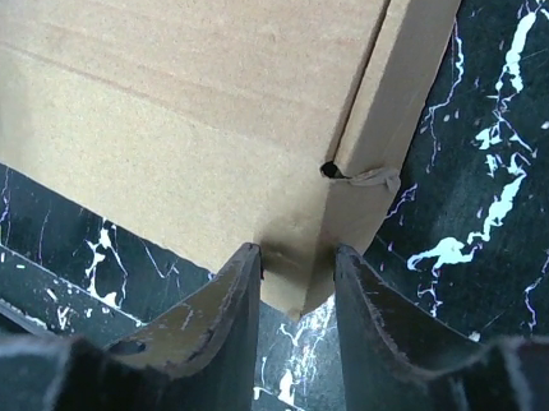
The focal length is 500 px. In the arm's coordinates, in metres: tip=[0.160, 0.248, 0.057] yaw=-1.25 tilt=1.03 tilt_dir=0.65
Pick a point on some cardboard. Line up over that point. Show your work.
Cardboard: at (176, 49)
Going straight down, the gripper lands at: (299, 260)
Gap right in the picture ≈ -0.033 m
Gap up in the picture ≈ 0.065 m
Picture right, in the arm's axes = (cos(yaw), sin(yaw)) = (cos(-1.25), sin(-1.25)) = (0.315, -0.949)
Picture up, in the arm's axes = (-sin(yaw), cos(yaw)) = (0.949, 0.315)
Move = gap right × picture right + gap up × picture up = -0.033 × (0.315, -0.949) + 0.065 × (0.949, 0.315) = (0.051, 0.052) m
Goal = tip + move = (0.160, 0.248) + (0.051, 0.052) = (0.211, 0.300) m
Distance to move = √(0.051² + 0.052²) = 0.073 m
Already lined up (within 0.02 m)? 0.073 ≥ 0.02, so no
